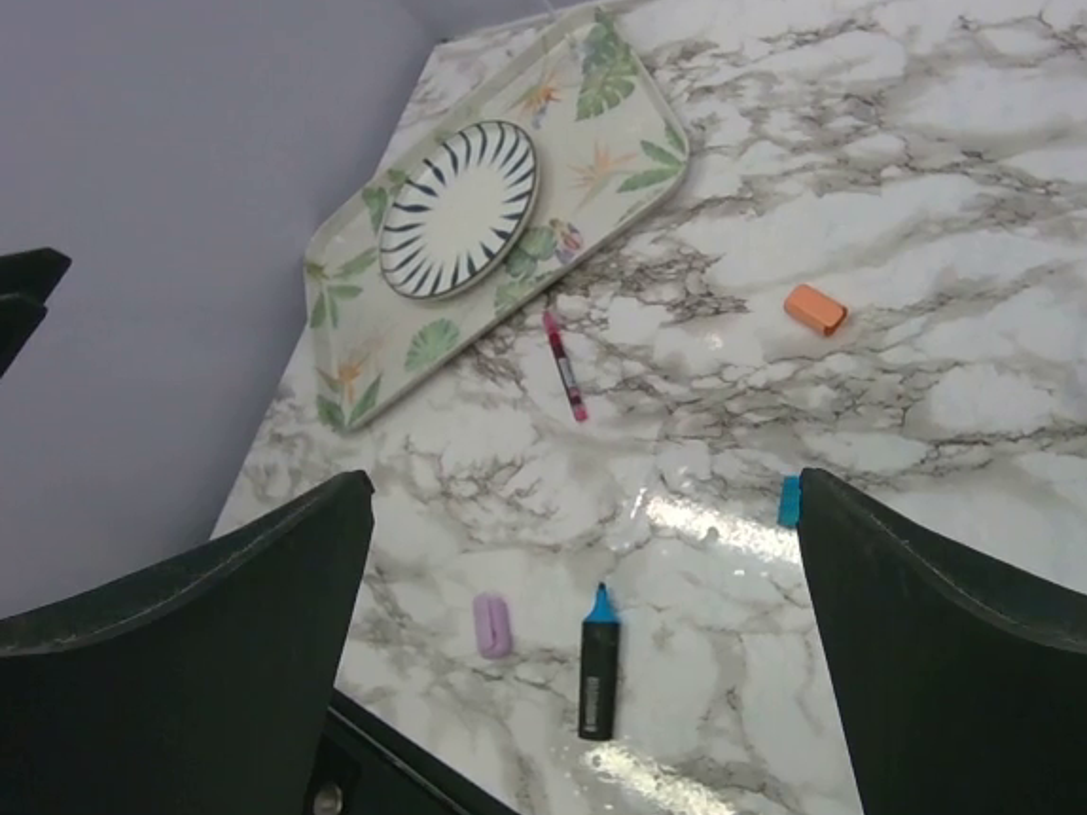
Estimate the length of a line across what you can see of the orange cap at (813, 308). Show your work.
Actual size ≈ 4.1 cm
Endpoints: (789, 295), (841, 323)
Size in pixels = sqrt((841 - 789)^2 + (323 - 295)^2) = 59 px
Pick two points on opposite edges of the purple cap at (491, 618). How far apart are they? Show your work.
Actual size ≈ 4.7 cm
Endpoints: (488, 593), (496, 659)
Size in pixels = sqrt((496 - 488)^2 + (659 - 593)^2) = 66 px
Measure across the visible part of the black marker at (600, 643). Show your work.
Actual size ≈ 9.6 cm
Endpoints: (594, 740), (604, 587)
Size in pixels = sqrt((604 - 594)^2 + (740 - 587)^2) = 153 px
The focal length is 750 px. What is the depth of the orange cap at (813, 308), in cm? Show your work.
Depth = focal length * actual size / size in pixels = 750 * 4.1 / 59 = 52.1 cm
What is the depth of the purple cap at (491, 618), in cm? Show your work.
Depth = focal length * actual size / size in pixels = 750 * 4.7 / 66 = 53.4 cm
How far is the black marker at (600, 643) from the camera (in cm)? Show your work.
Depth = focal length * actual size / size in pixels = 750 * 9.6 / 153 = 47.1 cm
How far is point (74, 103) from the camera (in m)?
0.679
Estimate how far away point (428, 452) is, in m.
0.667
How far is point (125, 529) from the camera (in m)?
0.764
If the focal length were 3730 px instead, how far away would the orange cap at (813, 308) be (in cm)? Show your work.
Depth = focal length * actual size / size in pixels = 3730 * 4.1 / 59 = 259.2 cm
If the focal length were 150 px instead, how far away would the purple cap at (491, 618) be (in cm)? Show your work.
Depth = focal length * actual size / size in pixels = 150 * 4.7 / 66 = 10.7 cm
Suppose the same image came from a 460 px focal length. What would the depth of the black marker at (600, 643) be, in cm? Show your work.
Depth = focal length * actual size / size in pixels = 460 * 9.6 / 153 = 28.9 cm
